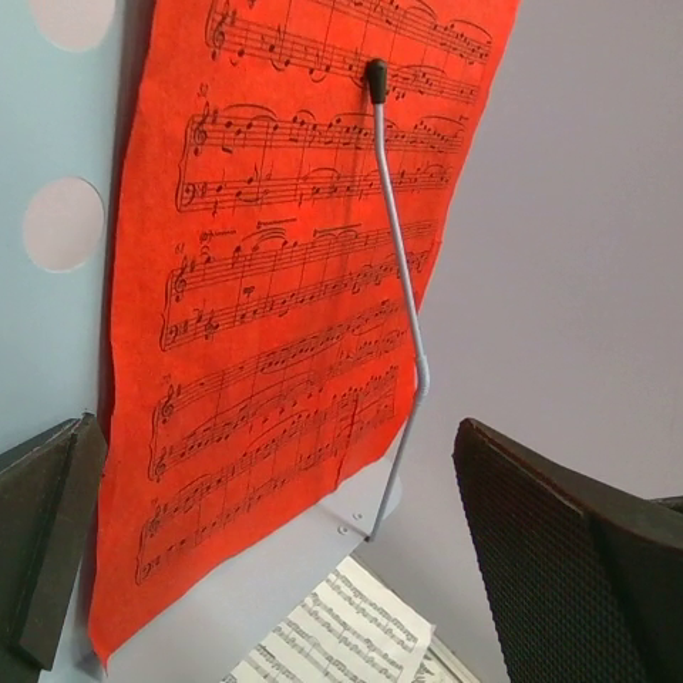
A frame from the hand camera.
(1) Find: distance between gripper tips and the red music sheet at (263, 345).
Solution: Something like 0.055 m.
